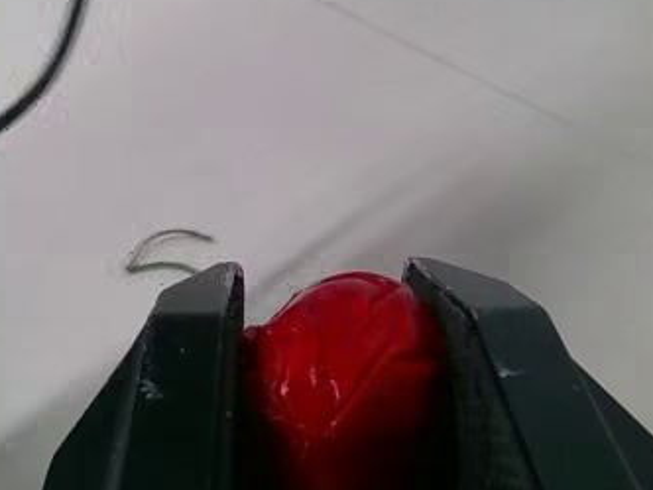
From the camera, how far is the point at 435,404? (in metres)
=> 0.077 metres
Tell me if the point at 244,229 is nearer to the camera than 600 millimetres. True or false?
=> true
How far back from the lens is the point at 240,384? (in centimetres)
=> 7.7 centimetres
